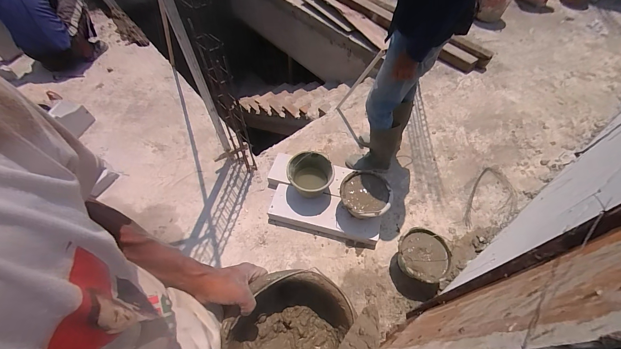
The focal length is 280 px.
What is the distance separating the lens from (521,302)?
1.519 feet

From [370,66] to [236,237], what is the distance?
117.4 centimetres

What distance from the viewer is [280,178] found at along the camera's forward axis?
1.567 m

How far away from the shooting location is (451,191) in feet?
5.208

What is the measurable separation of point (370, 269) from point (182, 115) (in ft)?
5.232

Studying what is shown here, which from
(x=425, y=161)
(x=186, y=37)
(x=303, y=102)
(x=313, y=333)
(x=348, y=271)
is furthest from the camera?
(x=303, y=102)

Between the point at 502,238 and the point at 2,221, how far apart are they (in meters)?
1.668

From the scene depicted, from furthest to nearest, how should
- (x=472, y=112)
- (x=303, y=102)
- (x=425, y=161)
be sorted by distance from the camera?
(x=303, y=102) → (x=472, y=112) → (x=425, y=161)

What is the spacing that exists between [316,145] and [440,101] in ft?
3.111

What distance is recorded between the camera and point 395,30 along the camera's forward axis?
114.6 centimetres

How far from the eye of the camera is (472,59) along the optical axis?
2.049m

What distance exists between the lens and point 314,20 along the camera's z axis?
8.324 feet

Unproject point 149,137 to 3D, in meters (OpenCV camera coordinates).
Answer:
(-1.051, -0.244, 1.804)

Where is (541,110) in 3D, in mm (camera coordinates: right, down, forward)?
(1581, -436, 1889)

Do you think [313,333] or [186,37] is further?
[186,37]

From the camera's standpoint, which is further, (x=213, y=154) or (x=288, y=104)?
(x=288, y=104)

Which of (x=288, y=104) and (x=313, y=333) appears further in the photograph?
(x=288, y=104)

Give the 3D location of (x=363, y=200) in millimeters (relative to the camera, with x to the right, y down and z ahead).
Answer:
(257, 125, 1336)

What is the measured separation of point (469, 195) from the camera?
1.573 metres

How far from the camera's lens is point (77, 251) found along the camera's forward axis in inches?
9.41

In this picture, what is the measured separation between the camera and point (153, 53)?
2322 millimetres

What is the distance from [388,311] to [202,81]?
52.83 inches

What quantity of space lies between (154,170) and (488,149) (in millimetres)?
2062
